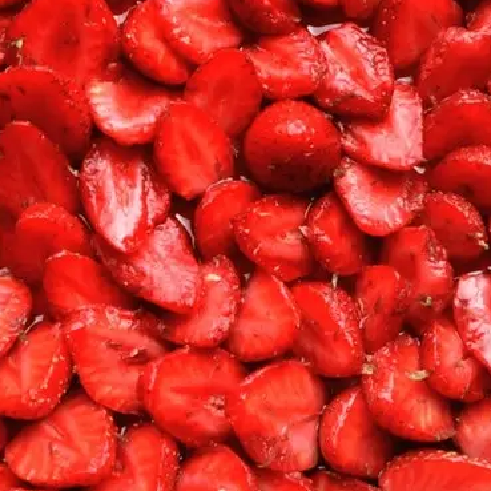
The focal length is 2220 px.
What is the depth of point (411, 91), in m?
0.57
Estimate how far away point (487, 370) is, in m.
0.56
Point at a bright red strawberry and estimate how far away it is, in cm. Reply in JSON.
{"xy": [65, 446], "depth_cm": 55.4}
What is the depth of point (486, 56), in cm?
56.5
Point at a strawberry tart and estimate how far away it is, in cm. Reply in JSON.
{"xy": [293, 178], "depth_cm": 56.5}
